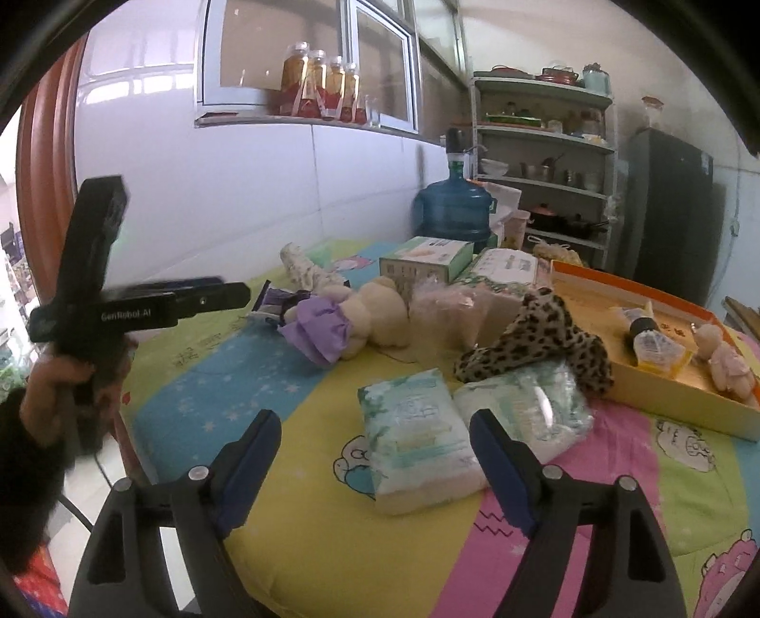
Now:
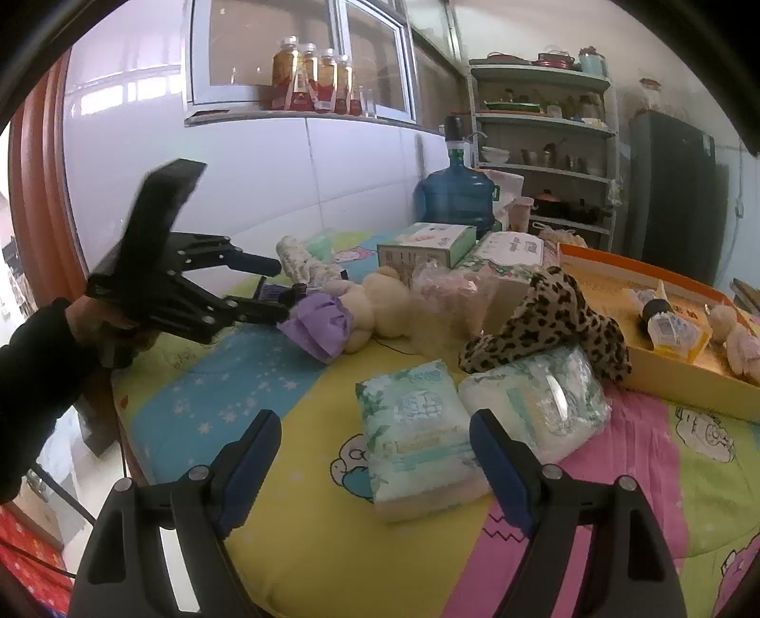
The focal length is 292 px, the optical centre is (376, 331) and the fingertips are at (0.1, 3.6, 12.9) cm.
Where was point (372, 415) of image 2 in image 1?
[373, 418]
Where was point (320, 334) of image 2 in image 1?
[320, 340]
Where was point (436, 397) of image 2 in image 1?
[433, 401]
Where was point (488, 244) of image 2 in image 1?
[484, 261]
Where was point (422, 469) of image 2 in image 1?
[419, 466]
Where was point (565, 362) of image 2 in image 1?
[551, 375]
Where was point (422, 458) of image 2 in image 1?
[420, 456]
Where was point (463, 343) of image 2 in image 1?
[459, 354]
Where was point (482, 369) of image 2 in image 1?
[475, 379]
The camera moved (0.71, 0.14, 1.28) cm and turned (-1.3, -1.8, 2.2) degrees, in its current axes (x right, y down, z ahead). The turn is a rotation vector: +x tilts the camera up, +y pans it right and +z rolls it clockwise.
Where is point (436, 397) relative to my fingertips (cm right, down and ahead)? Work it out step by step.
Match in image 1: (433, 401)
Lens distortion: small
Corrected for the turn = (433, 401) rotated by (1.3, 1.8, -2.2) degrees = (445, 392)
Shift in x = 445 - 436 = 9 px, too small to triangulate
Depth ~ 13.9 cm
Right of the camera ~ 3.0 cm
Down from the camera ~ 3.2 cm
Offset = (right, down, depth) - fingertips = (3.0, 3.2, 13.9) - (0.1, 3.6, 12.9) = (2.9, -0.4, 1.0) cm
Between the fingers? maybe
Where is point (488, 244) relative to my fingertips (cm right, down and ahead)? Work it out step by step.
Match in image 1: (484, 261)
Lens distortion: small
Corrected for the turn = (484, 261) rotated by (1.3, 1.8, -2.2) degrees = (492, 249)
Shift in y = 249 - 244 = 5 px, too small to triangulate
Depth ~ 24.0 cm
Right of the camera ~ 10.0 cm
Down from the camera ~ -7.8 cm
Offset = (right, down, depth) - fingertips = (10.0, -7.8, 24.0) - (0.1, 3.6, 12.9) = (9.9, -11.4, 11.1) cm
Between the fingers? no
